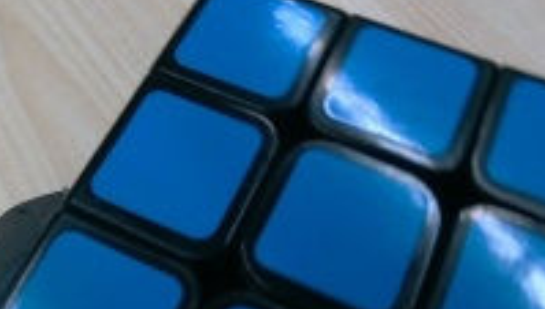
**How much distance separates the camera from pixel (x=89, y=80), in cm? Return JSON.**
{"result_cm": 13.9}

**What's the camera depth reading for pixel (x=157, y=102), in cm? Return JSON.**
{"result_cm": 6.6}

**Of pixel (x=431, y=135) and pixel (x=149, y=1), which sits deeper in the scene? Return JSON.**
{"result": "pixel (x=149, y=1)"}

